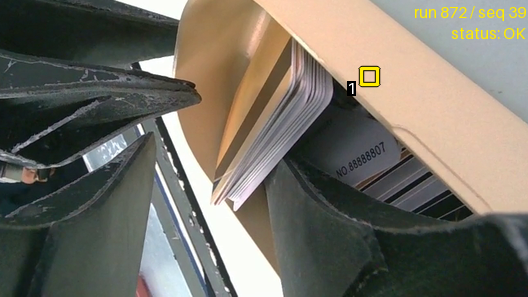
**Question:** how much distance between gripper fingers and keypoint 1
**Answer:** 0.078m

